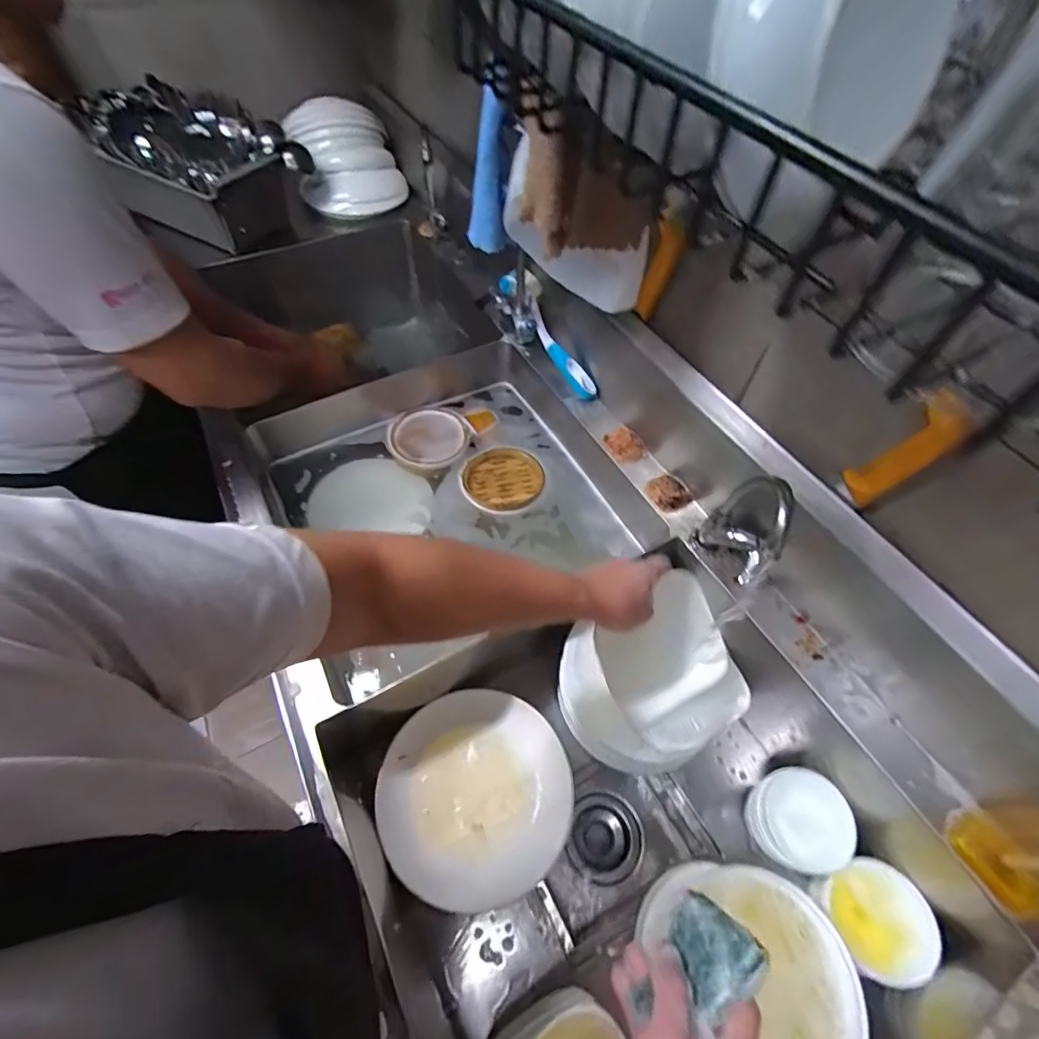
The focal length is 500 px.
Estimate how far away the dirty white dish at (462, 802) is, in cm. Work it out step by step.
Endpoints: (473, 689), (473, 914)
Real size: about 30.1 cm
Size in the image = 914 - 689 = 225 px
Depth = focal length * real size / size in the image = 500 * 30.1 / 225 = 66.9 cm
